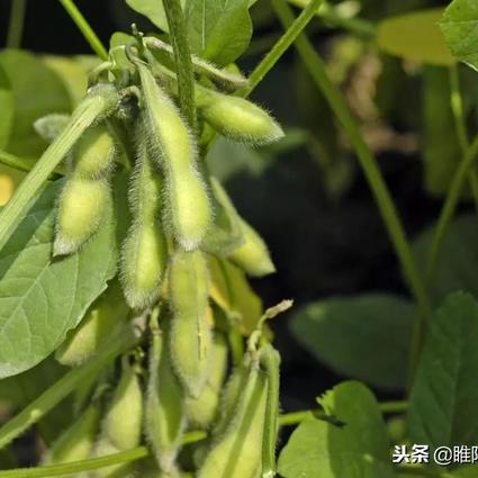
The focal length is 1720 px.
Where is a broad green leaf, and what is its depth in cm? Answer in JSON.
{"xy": [32, 291], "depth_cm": 47.5}
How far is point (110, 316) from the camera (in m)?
0.500
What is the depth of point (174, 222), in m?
0.440
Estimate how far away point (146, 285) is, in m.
0.461
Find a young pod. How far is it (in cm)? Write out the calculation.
Position in the image: (177, 164)
Endpoints: (143, 65), (197, 245)
Size in the image = sqrt((197 - 143)^2 + (245 - 65)^2) = 188 px
Actual size: about 4.9 cm
Distance from the camera = focal length * actual size / size in the image = 1720 * 4.9 / 188 = 44.8 cm
